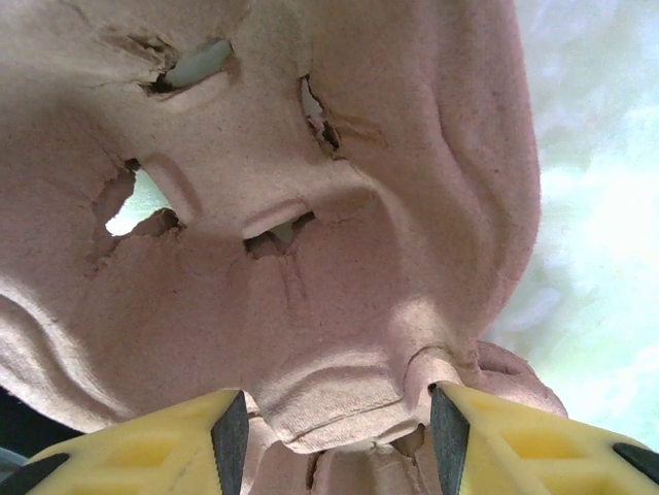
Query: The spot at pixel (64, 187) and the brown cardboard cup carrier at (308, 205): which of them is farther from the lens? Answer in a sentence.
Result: Of the spot at pixel (64, 187) and the brown cardboard cup carrier at (308, 205), the one with the larger depth is the brown cardboard cup carrier at (308, 205).
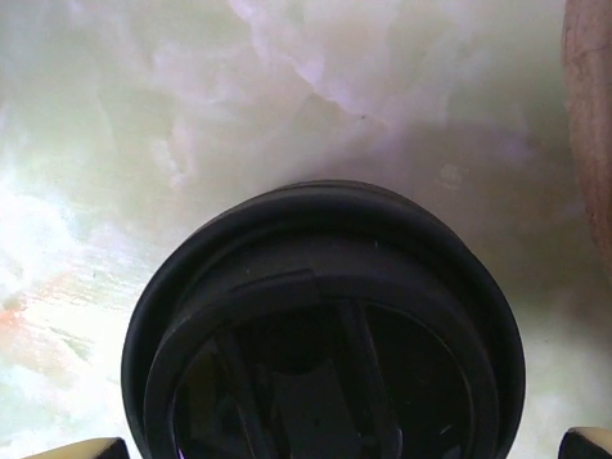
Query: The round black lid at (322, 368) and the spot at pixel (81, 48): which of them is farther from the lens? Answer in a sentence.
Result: Of the round black lid at (322, 368) and the spot at pixel (81, 48), the one with the larger depth is the spot at pixel (81, 48).
